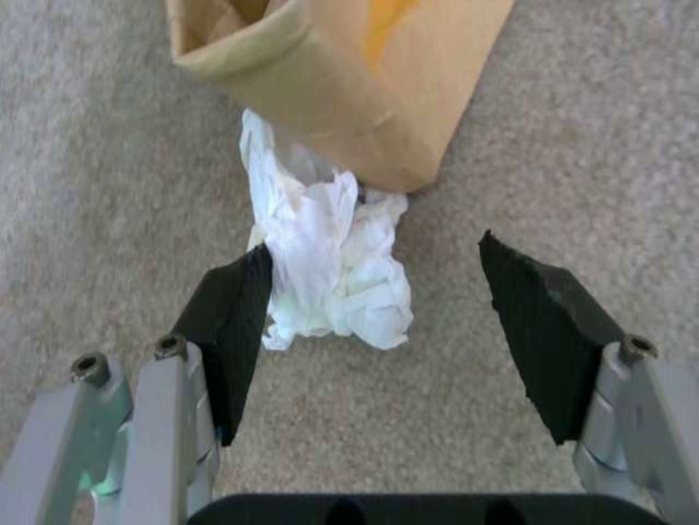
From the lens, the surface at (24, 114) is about 185 millimetres away.
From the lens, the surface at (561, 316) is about 87 millimetres away.
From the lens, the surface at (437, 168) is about 138 millimetres away.
